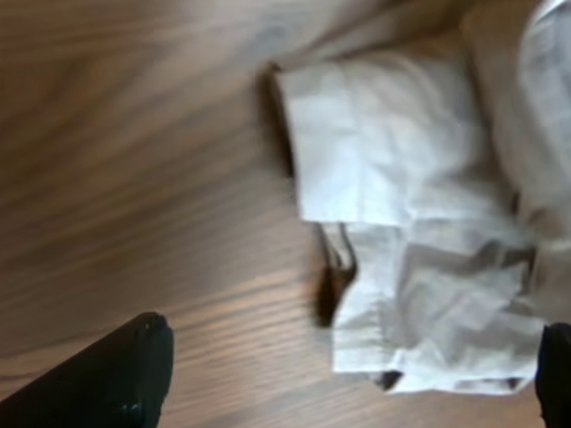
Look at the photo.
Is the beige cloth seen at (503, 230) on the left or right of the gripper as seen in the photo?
right
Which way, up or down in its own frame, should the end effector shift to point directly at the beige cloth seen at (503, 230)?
down
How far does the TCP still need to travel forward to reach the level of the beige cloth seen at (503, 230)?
0.156 meters
